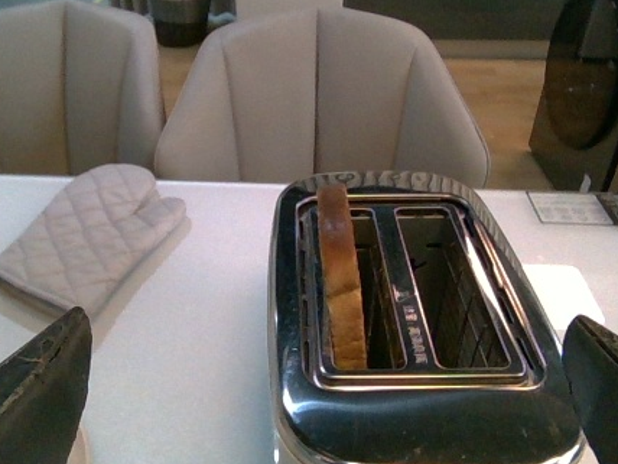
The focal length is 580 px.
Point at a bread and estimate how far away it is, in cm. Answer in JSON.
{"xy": [334, 221], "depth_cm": 31.9}
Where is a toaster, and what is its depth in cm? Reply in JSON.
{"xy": [446, 443], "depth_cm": 25.1}
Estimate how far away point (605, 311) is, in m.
0.592
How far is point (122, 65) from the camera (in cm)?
94.2
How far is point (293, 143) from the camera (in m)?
0.942
